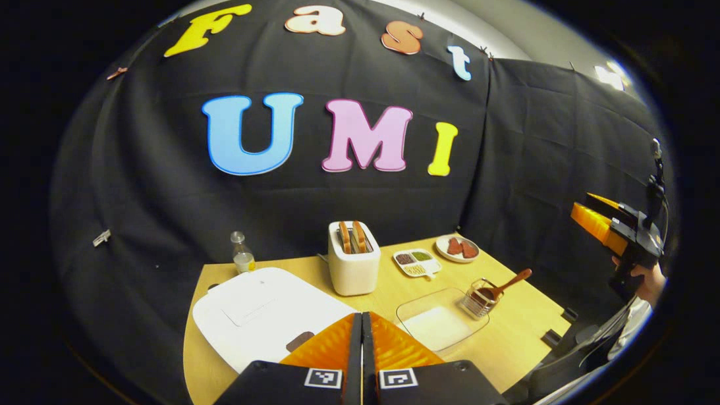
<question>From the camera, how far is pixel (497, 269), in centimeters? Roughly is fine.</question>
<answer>That's 70 cm.</answer>
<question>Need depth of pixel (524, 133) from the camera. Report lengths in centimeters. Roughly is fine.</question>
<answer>It's about 93 cm away.</answer>
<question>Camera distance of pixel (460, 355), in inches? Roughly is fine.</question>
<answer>13 in or so.</answer>
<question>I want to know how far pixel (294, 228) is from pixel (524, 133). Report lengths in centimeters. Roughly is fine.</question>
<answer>That's roughly 139 cm.</answer>
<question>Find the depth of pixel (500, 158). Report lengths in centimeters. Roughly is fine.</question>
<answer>Close to 91 cm.</answer>
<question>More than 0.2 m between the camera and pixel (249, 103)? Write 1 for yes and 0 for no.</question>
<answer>1</answer>
